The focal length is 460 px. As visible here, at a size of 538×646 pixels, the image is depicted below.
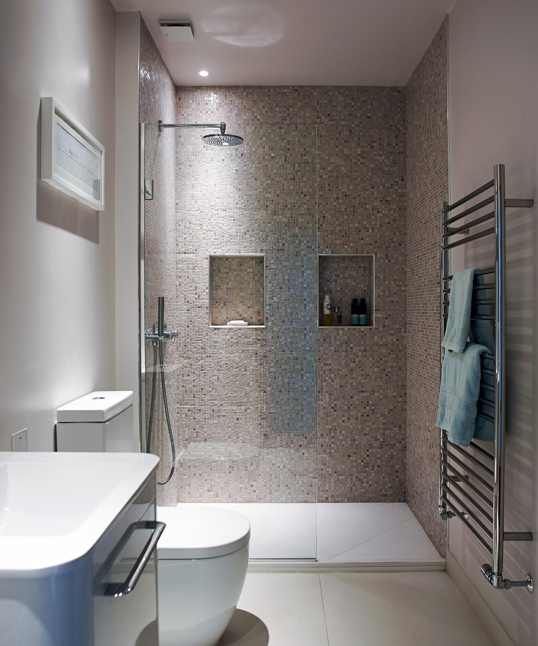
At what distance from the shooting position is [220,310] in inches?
87.3

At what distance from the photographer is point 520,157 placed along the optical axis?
1.60 meters

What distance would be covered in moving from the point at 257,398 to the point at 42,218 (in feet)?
3.96

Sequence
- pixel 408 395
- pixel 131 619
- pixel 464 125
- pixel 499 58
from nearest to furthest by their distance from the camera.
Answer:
1. pixel 131 619
2. pixel 499 58
3. pixel 464 125
4. pixel 408 395

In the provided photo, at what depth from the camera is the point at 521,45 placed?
61.9 inches

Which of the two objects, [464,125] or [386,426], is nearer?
[464,125]

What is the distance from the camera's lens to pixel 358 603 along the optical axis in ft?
6.63

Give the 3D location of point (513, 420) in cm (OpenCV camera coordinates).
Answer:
(87, 35, 164)

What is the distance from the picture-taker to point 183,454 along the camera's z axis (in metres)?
2.23

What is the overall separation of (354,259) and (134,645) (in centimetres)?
247

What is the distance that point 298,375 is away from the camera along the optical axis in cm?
222

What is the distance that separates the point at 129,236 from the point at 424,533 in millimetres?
2228

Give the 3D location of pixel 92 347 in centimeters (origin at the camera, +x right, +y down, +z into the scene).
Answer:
(-74, 10, 194)

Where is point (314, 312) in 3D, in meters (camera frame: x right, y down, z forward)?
(0.22, -0.05, 2.20)

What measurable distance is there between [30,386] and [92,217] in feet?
2.66

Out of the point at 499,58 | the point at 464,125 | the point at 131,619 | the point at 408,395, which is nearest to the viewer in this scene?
the point at 131,619

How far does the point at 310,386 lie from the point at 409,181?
1516mm

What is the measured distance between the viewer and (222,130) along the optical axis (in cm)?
215

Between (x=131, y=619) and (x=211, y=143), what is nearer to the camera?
(x=131, y=619)

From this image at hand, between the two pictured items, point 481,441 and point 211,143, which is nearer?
point 481,441

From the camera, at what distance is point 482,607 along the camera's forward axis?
6.15ft

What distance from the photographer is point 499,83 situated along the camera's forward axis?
1.74m

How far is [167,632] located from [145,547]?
2.76ft
